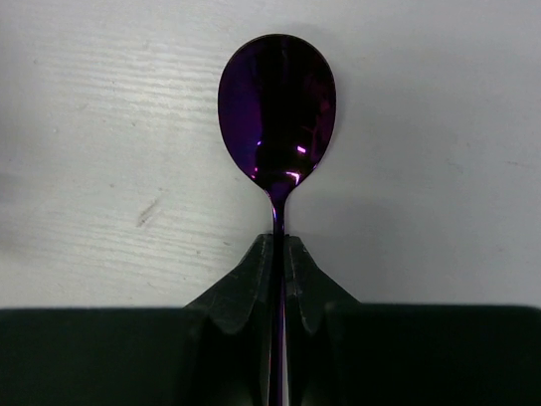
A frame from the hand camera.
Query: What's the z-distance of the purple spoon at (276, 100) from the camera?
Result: The purple spoon at (276, 100) sits about 4.9 inches away.
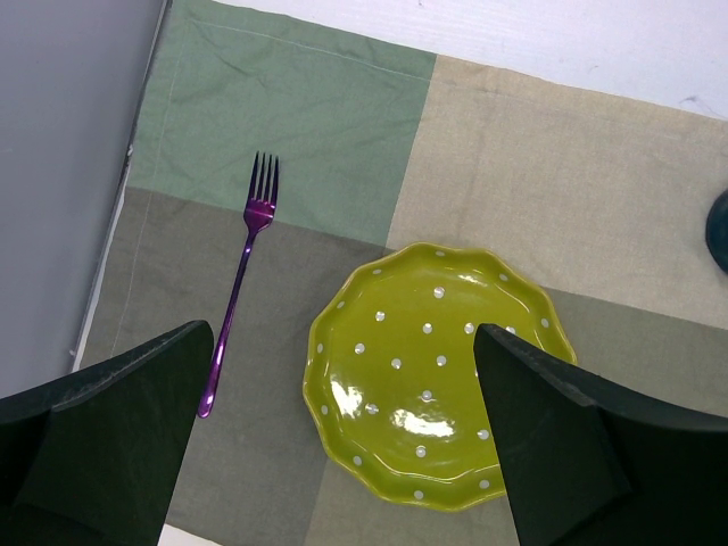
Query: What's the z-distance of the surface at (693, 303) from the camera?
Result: The surface at (693, 303) sits about 12.8 inches away.
